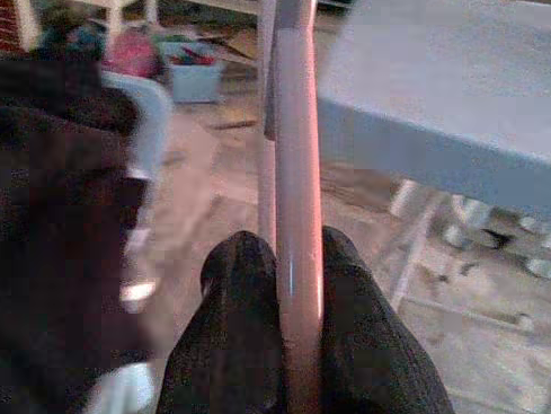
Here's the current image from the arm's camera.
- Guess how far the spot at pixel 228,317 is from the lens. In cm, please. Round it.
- 6 centimeters
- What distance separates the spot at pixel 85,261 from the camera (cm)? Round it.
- 31 centimeters
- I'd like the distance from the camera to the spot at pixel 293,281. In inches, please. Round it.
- 3 inches
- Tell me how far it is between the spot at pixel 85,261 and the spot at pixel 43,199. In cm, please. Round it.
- 5 centimeters
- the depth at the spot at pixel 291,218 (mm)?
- 71 millimeters
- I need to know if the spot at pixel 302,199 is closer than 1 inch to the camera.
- No
